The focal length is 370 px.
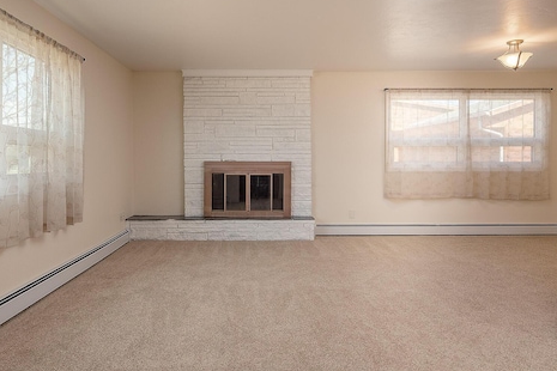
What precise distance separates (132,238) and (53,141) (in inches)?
91.2

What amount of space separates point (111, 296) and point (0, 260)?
2.65ft

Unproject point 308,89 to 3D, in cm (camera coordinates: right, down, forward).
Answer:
(46, -143, 531)

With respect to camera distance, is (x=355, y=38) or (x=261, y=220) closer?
(x=355, y=38)

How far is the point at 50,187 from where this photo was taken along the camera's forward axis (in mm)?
3328

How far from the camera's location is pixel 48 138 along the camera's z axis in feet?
10.8

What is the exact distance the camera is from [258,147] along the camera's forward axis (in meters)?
5.43

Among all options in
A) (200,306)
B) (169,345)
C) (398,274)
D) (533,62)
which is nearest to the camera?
(169,345)

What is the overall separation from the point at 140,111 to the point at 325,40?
125 inches

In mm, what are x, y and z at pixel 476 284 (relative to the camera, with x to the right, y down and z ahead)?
(1822, 906, 3251)

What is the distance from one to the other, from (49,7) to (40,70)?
1.93 ft

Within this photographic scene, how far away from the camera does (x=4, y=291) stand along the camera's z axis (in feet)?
9.54

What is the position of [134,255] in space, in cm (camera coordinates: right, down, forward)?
(-167, 81, 460)

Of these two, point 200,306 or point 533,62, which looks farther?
point 533,62

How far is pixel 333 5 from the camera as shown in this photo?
292cm

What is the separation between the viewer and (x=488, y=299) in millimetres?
2875

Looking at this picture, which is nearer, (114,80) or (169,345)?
(169,345)

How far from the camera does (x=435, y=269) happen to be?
372cm

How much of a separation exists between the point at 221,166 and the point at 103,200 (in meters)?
1.53

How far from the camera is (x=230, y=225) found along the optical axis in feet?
17.2

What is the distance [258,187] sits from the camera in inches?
213

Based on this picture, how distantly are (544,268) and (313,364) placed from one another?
10.0ft

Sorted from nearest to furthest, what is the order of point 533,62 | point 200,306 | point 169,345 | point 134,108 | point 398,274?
point 169,345 < point 200,306 < point 398,274 < point 533,62 < point 134,108
